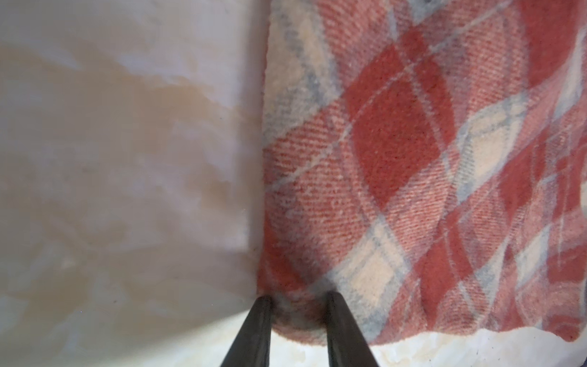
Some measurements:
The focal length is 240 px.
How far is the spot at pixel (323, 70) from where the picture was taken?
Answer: 70 millimeters or so.
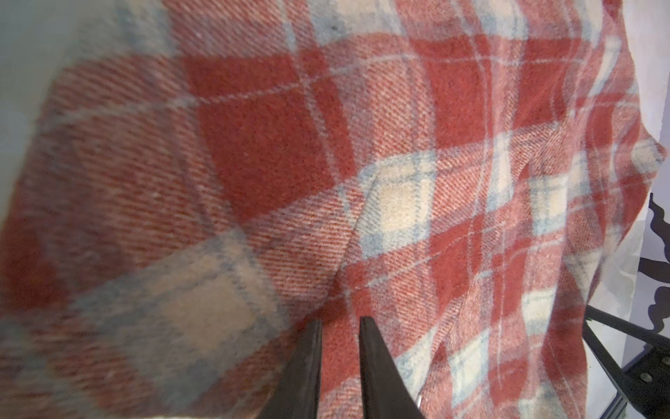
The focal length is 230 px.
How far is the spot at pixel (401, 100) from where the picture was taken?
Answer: 88 millimeters or so.
